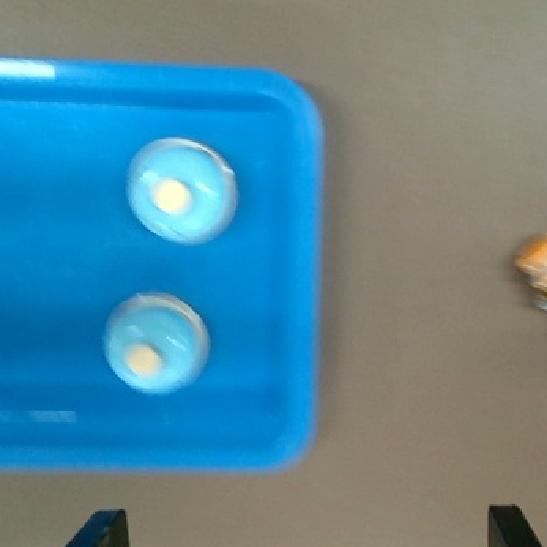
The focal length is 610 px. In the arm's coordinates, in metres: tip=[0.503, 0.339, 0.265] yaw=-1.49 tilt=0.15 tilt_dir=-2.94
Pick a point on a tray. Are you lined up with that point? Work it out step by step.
Tray: pixel (301, 232)
Where the gripper would land: (321, 282)
Error right in the picture ≈ -0.011 m
Error up in the picture ≈ 0.040 m
Picture right, in the arm's axes = (cos(yaw), sin(yaw)) = (cos(-1.49), sin(-1.49)) = (0.081, -0.997)
Picture up, in the arm's axes = (-sin(yaw), cos(yaw)) = (0.997, 0.081)
Move = error right × picture right + error up × picture up = -0.011 × (0.081, -0.997) + 0.040 × (0.997, 0.081) = (0.039, 0.014) m
Goal = tip + move = (0.503, 0.339) + (0.039, 0.014) = (0.542, 0.353) m
Length of the move = √(0.039² + 0.014²) = 0.041 m
Lined up (within 0.02 m)? 0.041 ≥ 0.02, so no
